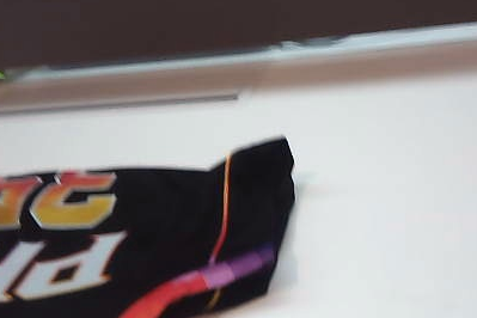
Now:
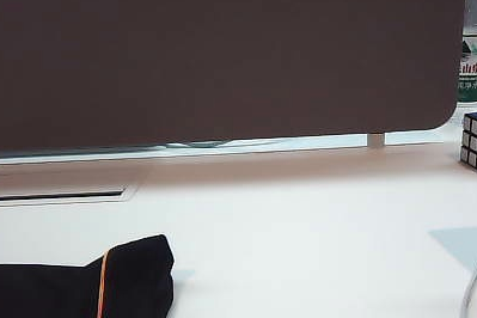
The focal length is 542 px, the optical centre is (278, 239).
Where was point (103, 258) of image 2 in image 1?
[226, 162]
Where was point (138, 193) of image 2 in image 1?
[253, 95]
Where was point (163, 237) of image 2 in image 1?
[284, 140]
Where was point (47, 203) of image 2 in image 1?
[168, 108]
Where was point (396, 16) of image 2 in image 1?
out of view
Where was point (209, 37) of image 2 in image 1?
out of view
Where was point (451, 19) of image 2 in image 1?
out of view
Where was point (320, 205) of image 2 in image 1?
[448, 103]
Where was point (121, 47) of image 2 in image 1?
out of view
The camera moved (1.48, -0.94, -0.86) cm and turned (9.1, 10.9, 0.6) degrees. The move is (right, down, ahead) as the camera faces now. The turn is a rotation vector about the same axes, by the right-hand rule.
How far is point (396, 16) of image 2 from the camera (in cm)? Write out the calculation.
Match in image 1: out of view, so can't triangulate
Estimated depth ≈ 64.2 cm
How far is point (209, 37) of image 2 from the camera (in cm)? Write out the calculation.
Match in image 1: out of view, so can't triangulate
Estimated depth ≈ 66.0 cm
